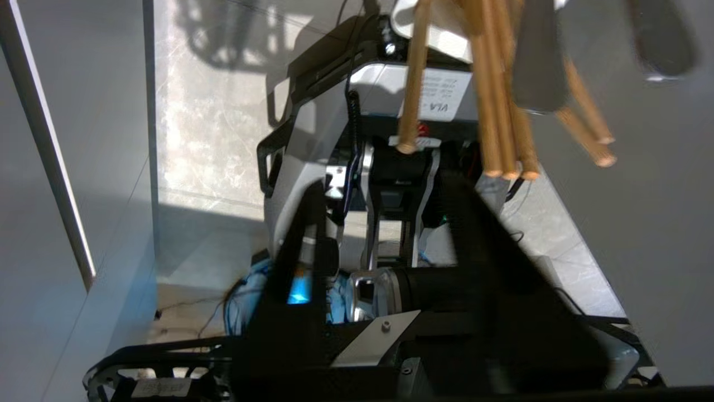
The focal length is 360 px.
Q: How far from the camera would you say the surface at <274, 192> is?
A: 779 mm
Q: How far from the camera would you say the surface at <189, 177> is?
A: 1038 mm
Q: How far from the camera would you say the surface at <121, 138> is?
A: 663 mm
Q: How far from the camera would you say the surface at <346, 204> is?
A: 863 mm
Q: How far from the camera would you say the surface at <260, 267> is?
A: 1368 mm
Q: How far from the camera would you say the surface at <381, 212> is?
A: 825 mm
